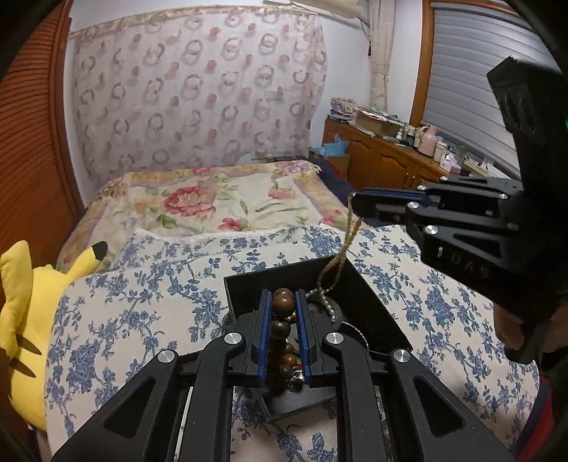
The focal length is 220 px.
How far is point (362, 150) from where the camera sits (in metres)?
1.630

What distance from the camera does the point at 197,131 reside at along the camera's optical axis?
5.270 feet

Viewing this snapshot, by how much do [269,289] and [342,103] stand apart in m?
2.191

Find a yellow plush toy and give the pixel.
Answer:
(25,320)

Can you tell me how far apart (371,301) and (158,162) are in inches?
79.05

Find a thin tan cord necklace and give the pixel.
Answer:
(346, 242)

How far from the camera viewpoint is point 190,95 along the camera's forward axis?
138.0 centimetres

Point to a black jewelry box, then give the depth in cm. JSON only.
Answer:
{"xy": [359, 302], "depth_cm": 21.1}

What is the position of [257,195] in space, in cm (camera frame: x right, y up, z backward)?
(-12.7, 22.2, -102.2)

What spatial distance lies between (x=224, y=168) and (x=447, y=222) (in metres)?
1.290

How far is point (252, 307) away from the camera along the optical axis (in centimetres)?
22.0

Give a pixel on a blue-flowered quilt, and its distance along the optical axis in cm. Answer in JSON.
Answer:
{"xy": [149, 313], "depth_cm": 20.7}

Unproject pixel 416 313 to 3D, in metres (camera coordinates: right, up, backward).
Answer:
(0.175, -0.095, -0.238)

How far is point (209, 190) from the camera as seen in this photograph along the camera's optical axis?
102.0 cm

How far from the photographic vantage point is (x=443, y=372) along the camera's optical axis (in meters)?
0.169

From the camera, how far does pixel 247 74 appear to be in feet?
4.726

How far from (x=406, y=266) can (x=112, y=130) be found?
212.4 cm

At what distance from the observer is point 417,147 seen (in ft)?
4.505

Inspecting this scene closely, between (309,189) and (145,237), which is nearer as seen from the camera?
(145,237)

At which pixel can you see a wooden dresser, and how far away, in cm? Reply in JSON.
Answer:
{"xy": [383, 164], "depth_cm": 145.5}

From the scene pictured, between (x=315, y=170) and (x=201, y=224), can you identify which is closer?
(x=201, y=224)

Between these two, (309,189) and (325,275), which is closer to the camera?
(325,275)
